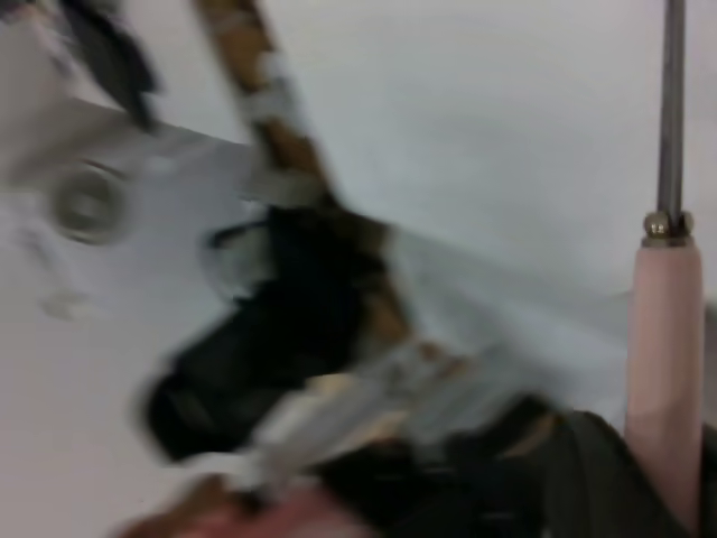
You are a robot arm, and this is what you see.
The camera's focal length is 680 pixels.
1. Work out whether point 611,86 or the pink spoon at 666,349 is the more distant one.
Point 611,86
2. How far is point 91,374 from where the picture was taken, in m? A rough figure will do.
Approx. 3.12 m
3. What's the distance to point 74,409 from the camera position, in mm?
Approx. 3106 mm
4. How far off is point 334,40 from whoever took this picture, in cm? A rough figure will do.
Approx. 67 cm
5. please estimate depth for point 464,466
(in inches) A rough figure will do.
Approx. 23 in
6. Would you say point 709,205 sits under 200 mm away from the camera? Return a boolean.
False
